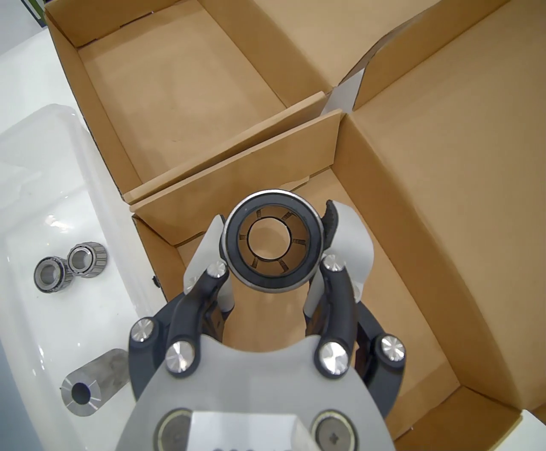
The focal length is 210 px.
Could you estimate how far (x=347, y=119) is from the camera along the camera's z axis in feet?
0.600

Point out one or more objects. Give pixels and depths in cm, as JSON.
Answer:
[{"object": "bearing", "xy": [234, 247], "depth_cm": 10.1}]

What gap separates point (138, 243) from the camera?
155 mm

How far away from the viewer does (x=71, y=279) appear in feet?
0.687

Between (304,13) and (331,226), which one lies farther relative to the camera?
(304,13)

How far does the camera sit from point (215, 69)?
263mm

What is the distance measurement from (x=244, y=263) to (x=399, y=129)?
0.166 meters

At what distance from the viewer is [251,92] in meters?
0.256

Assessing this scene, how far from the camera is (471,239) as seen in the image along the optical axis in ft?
0.472

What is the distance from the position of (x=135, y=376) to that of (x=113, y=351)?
7.61 inches

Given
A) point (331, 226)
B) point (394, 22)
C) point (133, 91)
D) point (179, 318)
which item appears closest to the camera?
point (179, 318)

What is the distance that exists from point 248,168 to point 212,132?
3.85 inches

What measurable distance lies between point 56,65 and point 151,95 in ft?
0.583

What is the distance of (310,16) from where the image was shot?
0.196 metres

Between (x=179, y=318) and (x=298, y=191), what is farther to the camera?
(x=298, y=191)

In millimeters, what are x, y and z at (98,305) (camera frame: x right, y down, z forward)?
(-179, 94, 208)

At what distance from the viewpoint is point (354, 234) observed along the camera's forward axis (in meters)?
0.094

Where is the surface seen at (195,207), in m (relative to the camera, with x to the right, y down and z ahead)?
(-0.066, -0.009, 0.188)
